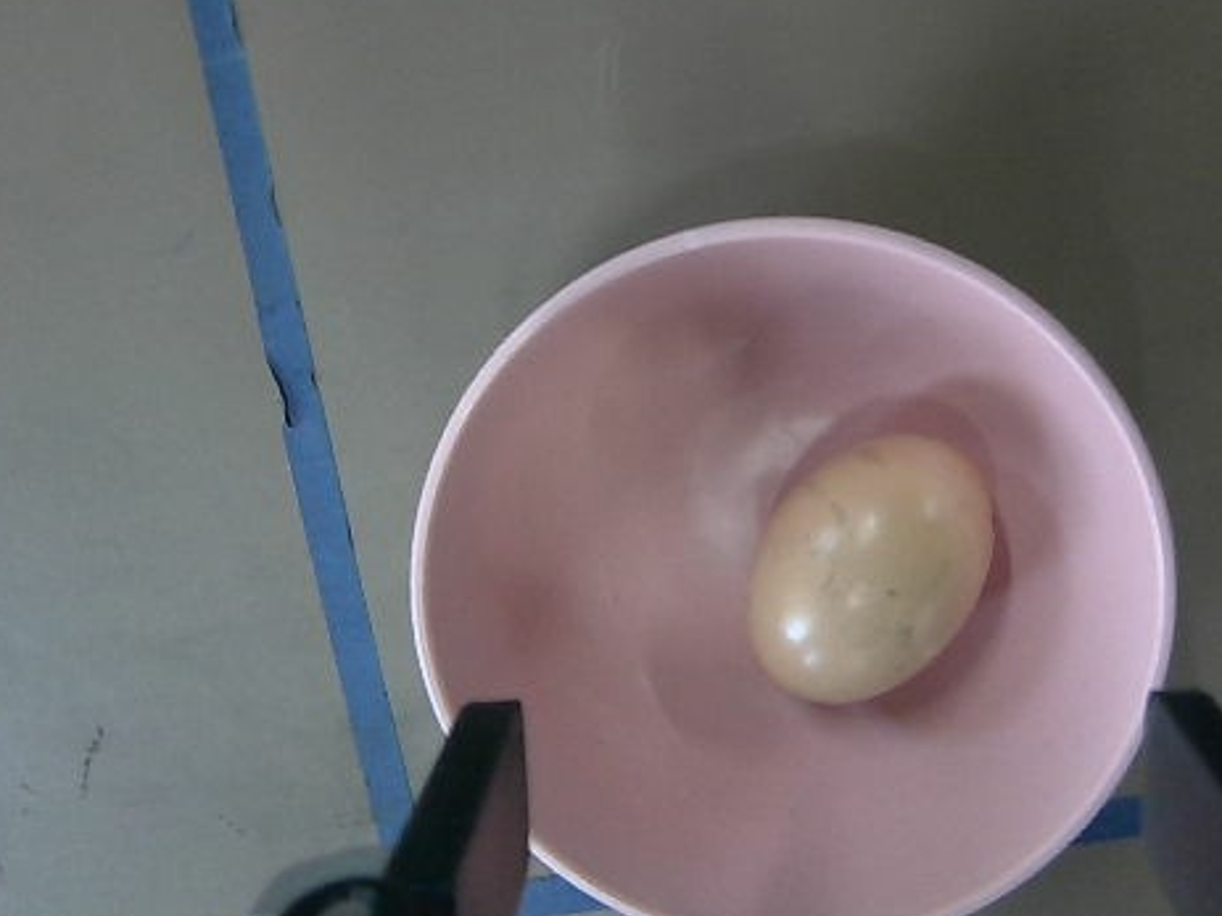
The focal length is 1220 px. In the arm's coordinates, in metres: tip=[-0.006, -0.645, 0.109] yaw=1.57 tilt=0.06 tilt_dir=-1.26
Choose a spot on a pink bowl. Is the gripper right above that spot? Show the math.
Pink bowl: at (616, 458)
Going straight down, the gripper lands at: (820, 558)
Gap right in the image ≈ -0.042 m
Gap up in the image ≈ 0.015 m
Image right, in the arm's axes = (cos(yaw), sin(yaw)) = (cos(1.57), sin(1.57)) = (0.001, 1.000)
Image up, in the arm's axes = (-sin(yaw), cos(yaw)) = (-1.000, 0.001)
Move = gap right × image right + gap up × image up = -0.042 × (0.001, 1.000) + 0.015 × (-1.000, 0.001) = (-0.015, -0.042) m
Goal = tip + move = (-0.006, -0.645) + (-0.015, -0.042) = (-0.021, -0.687) m
Length of the move = √((-0.015)² + (-0.042)²) = 0.045 m
Lined up (within 0.02 m)? 0.045 ≥ 0.02, so no
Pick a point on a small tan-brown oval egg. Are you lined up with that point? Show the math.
Small tan-brown oval egg: at (874, 550)
Going straight down, the gripper lands at: (820, 558)
Gap right in the image ≈ 0.010 m
Gap up in the image ≈ 0.002 m
Image right, in the arm's axes = (cos(yaw), sin(yaw)) = (cos(1.57), sin(1.57)) = (0.001, 1.000)
Image up, in the arm's axes = (-sin(yaw), cos(yaw)) = (-1.000, 0.001)
Move = gap right × image right + gap up × image up = 0.010 × (0.001, 1.000) + 0.002 × (-1.000, 0.001) = (-0.002, 0.010) m
Goal = tip + move = (-0.006, -0.645) + (-0.002, 0.010) = (-0.008, -0.635) m
Length of the move = √((-0.002)² + 0.010²) = 0.010 m
Lined up (within 0.02 m)? 0.010 < 0.02, so yes
